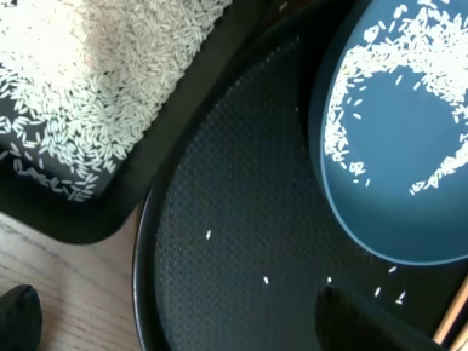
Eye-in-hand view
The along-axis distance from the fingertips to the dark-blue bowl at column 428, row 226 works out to 16 centimeters.
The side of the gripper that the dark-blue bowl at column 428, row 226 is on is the right.
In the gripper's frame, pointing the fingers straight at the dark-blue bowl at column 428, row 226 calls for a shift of 17 centimeters to the right and 9 centimeters down.
